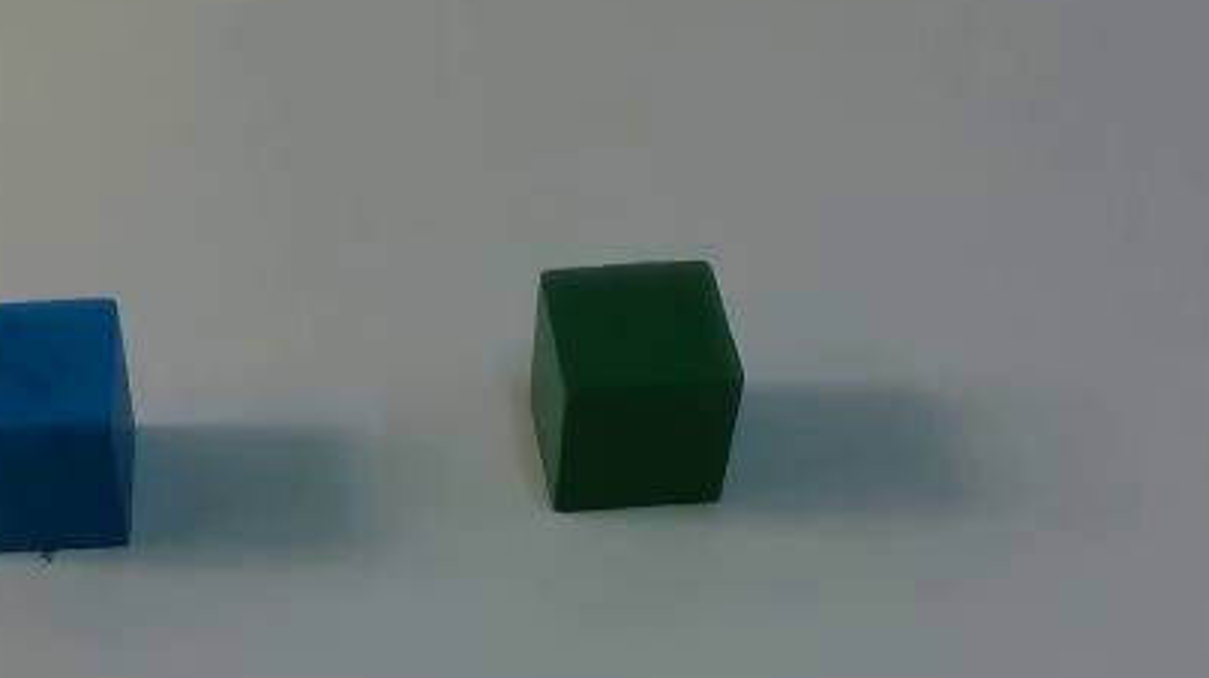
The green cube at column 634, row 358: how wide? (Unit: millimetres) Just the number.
62
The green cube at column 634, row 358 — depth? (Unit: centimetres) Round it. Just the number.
49
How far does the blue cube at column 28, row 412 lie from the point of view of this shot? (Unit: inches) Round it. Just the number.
19
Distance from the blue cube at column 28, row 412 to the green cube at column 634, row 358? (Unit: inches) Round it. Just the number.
6
